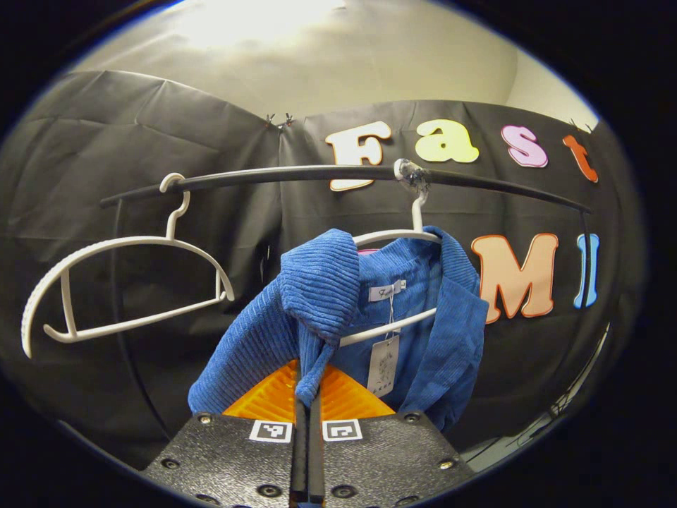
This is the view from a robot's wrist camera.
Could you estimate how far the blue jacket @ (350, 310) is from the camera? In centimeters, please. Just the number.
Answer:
12.2
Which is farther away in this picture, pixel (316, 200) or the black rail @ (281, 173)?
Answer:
pixel (316, 200)
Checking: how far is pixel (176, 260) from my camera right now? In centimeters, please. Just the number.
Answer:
48.0
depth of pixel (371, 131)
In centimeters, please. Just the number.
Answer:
72.9
